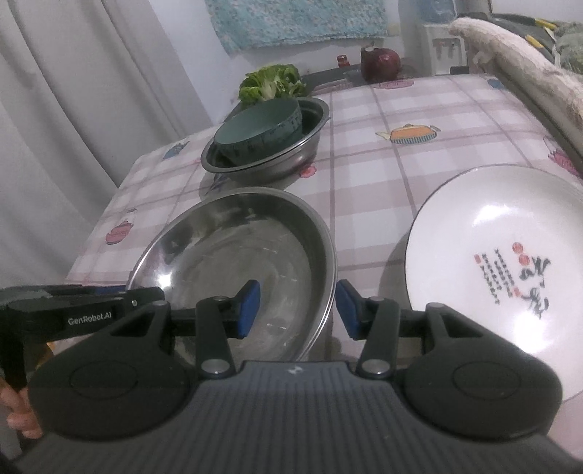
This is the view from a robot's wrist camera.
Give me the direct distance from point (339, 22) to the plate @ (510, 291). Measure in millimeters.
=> 1996 millimeters
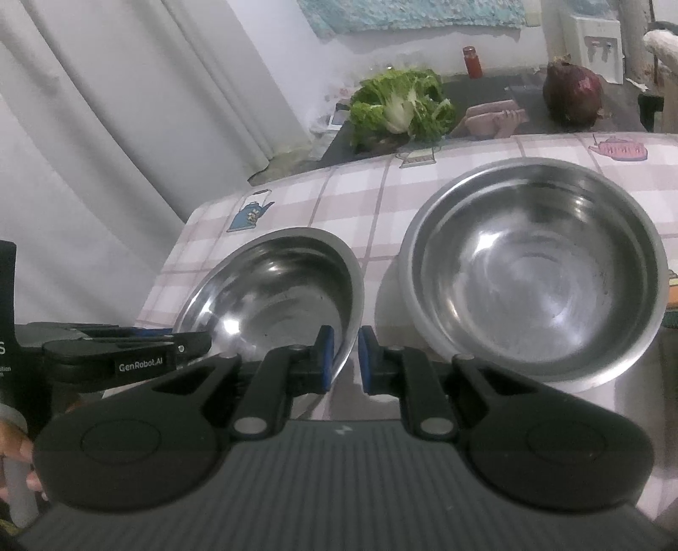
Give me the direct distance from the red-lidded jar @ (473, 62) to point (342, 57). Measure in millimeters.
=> 796 millimeters
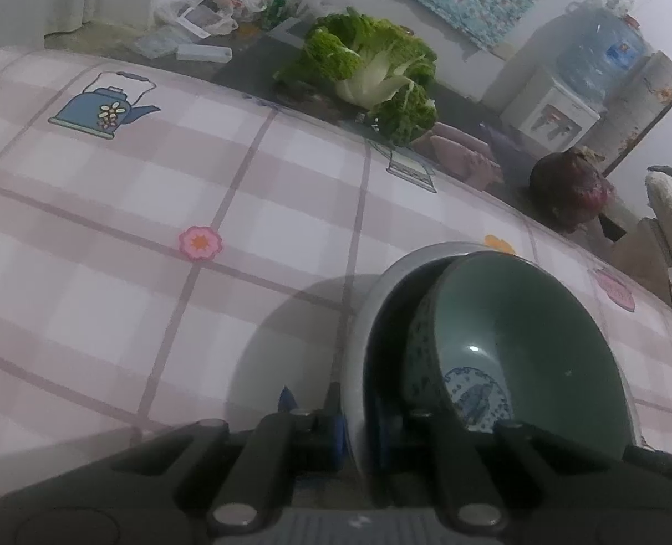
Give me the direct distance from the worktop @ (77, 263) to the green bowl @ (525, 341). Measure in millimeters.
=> 225 millimeters
